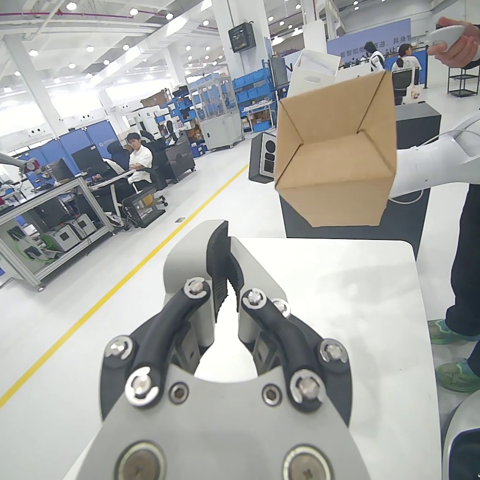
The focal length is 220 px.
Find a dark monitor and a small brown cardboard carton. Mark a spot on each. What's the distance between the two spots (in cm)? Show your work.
Dark monitor: pixel (60, 171), depth ≈ 295.1 cm
Small brown cardboard carton: pixel (336, 139), depth ≈ 16.6 cm
Gap in the image plane ≈ 254.8 cm
Depth gap = 295.1 − 16.6 = 278.5 cm
Distance = √(gap in the image plane² + depth gap²) = √(254.8² + 278.5²) = 377.5 cm
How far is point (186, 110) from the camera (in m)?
6.241
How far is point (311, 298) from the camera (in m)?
0.568
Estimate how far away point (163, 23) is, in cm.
564.4
